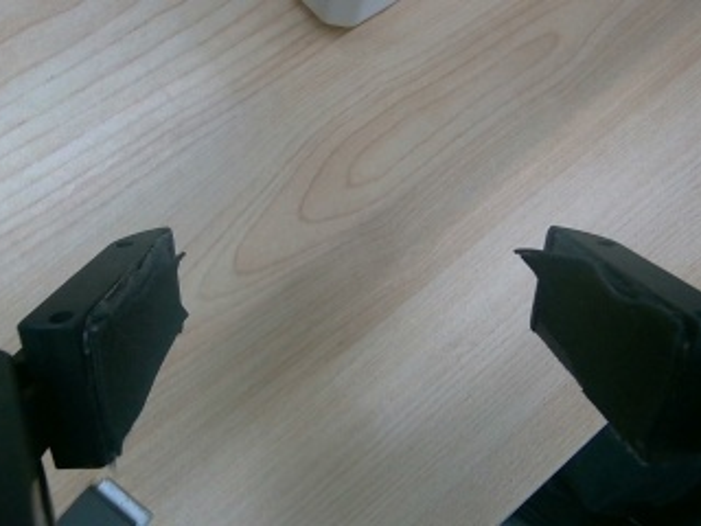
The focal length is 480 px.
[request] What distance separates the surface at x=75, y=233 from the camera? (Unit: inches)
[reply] About 6.4 in
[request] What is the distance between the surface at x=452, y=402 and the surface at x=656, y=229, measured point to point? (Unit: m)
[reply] About 0.109 m
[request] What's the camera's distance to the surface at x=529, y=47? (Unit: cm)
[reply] About 19.4 cm
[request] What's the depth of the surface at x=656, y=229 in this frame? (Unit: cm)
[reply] About 19.8 cm
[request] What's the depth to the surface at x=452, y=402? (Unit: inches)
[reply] About 7.1 in
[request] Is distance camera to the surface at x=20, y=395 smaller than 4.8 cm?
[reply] No
